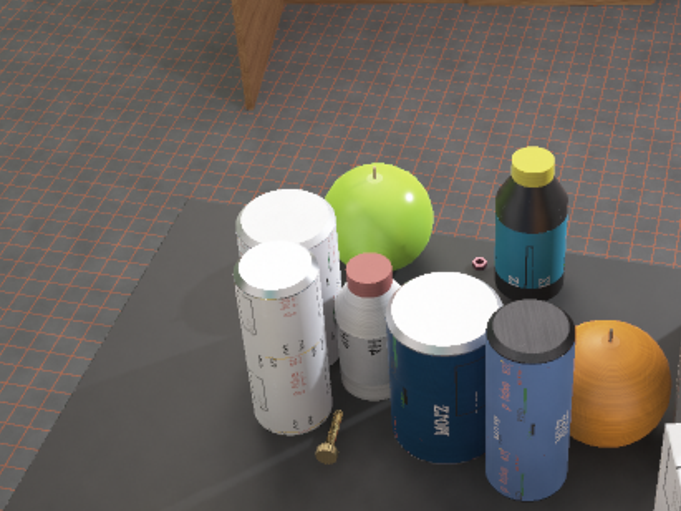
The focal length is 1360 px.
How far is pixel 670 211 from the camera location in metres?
2.15

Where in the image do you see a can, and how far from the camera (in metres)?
[529, 399], 0.798 metres

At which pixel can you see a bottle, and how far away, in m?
(531, 228), 0.953 m

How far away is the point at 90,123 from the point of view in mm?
2431

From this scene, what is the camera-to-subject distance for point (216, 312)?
1017 millimetres

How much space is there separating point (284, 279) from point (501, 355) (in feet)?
0.48

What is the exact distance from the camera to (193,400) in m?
0.95

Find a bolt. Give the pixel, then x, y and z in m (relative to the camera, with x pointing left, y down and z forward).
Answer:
(328,448), at (0.007, 0.126, 0.894)

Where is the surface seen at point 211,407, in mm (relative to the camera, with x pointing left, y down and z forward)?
(88, 104, 947)

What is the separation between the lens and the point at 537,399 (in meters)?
0.80

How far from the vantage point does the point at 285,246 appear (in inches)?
33.97

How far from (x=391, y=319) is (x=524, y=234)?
0.16 meters

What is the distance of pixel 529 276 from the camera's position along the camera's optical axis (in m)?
0.98

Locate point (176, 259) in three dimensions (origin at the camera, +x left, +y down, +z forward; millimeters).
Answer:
(127, 3, 1064)

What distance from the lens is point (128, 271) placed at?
2130 mm
